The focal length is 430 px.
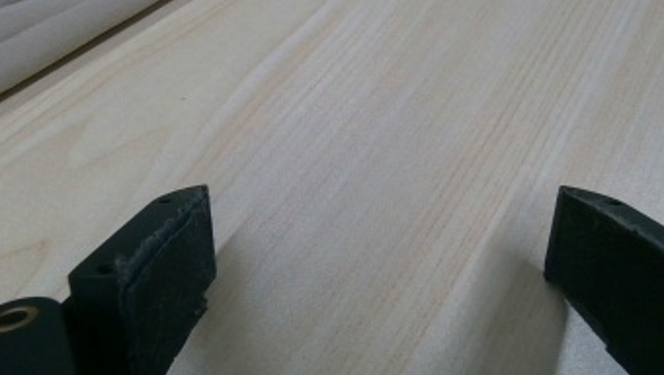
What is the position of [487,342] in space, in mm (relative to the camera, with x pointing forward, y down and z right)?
(97, 36, 36)

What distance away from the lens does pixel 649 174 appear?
0.116 metres

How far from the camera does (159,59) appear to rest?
139mm

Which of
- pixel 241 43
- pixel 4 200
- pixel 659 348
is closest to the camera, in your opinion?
pixel 659 348

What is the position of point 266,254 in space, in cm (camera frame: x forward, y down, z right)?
(10.8, 1.7, -1.7)

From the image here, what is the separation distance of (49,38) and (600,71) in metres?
0.180

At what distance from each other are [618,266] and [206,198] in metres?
0.077

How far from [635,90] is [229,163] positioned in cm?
12.7

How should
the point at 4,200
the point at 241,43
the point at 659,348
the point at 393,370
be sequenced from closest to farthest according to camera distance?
the point at 659,348 → the point at 393,370 → the point at 4,200 → the point at 241,43

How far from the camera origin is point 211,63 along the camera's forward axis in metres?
0.138

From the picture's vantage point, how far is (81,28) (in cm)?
14.3

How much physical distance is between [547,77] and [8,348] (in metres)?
0.146

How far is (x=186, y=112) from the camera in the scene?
0.422 ft

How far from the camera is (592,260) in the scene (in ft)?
0.249

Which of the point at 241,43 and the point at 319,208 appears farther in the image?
the point at 241,43

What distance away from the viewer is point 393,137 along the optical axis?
0.405 ft

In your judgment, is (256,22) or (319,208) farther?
(256,22)

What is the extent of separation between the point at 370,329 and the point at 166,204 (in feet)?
0.175

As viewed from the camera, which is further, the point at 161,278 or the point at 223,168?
the point at 223,168

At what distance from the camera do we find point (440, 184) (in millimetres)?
116

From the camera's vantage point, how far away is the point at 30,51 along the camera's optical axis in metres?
0.137

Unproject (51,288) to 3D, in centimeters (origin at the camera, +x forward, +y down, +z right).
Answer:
(10.5, 2.5, -6.9)
